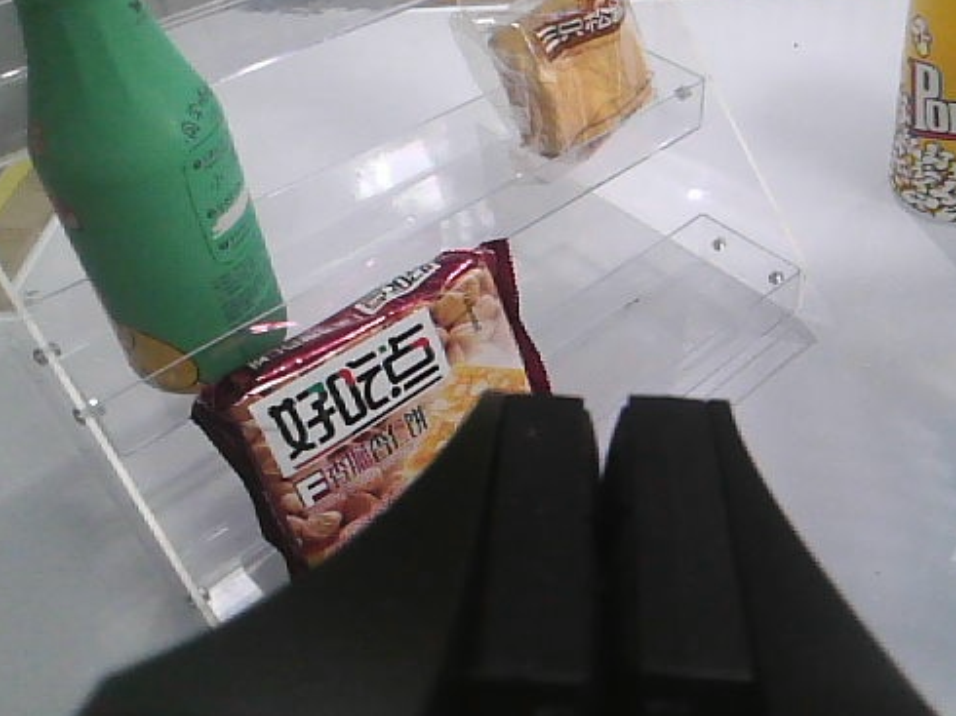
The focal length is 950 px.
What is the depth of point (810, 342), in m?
0.550
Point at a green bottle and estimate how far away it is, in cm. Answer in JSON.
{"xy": [129, 143], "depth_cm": 32.3}
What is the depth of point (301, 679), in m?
0.064
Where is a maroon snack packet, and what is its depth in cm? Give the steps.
Position in the image: (334, 418)
Opposite edges: (247, 484), (518, 319)
Apparent size = sqrt((518 - 247)**2 + (484 - 319)**2) = 317 px
True size ~ 13.1 cm
Depth = focal length * true size / apparent size = 950 * 13.1 / 317 = 39.3 cm
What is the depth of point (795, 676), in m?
0.070
